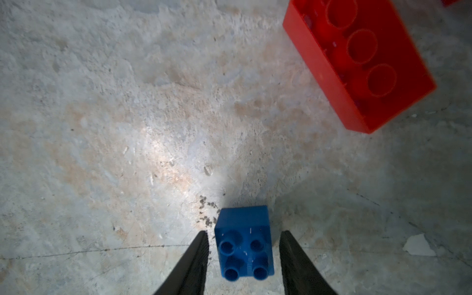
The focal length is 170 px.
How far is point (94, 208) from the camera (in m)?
0.12
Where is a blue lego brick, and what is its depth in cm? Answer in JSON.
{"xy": [243, 226], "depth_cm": 8.6}
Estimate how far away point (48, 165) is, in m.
0.12
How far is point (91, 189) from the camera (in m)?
0.12
